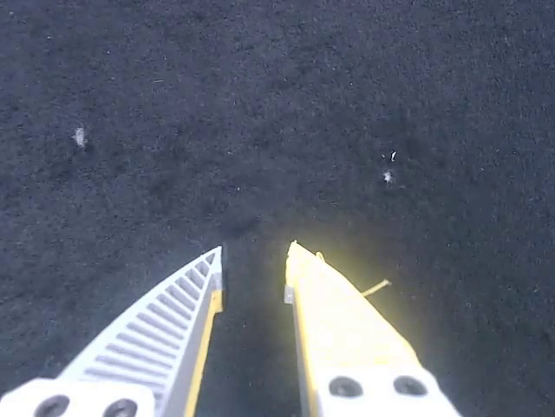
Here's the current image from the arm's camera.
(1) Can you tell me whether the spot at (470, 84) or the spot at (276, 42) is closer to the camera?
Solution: spot at (276, 42)
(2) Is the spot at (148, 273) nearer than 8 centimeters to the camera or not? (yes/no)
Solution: No
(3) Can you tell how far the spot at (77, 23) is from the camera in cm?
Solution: 20.5
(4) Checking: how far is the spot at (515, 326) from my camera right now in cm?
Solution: 23.2
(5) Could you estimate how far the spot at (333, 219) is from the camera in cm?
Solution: 21.6
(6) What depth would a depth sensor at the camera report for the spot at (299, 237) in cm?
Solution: 20.7
